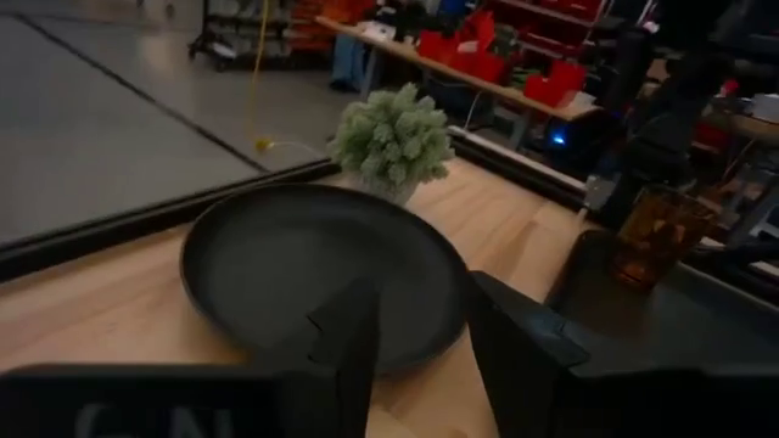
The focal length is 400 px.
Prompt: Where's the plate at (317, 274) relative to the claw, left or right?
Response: left

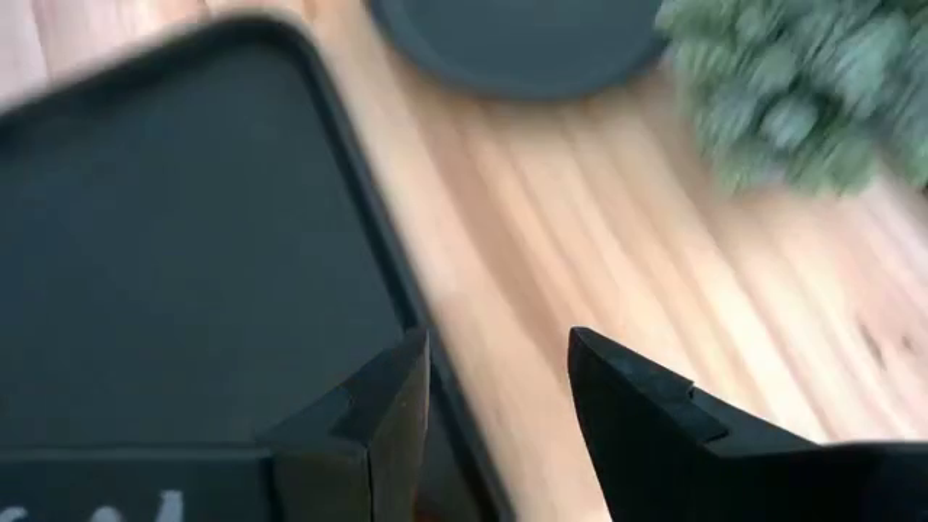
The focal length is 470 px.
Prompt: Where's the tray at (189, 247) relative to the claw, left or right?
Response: left

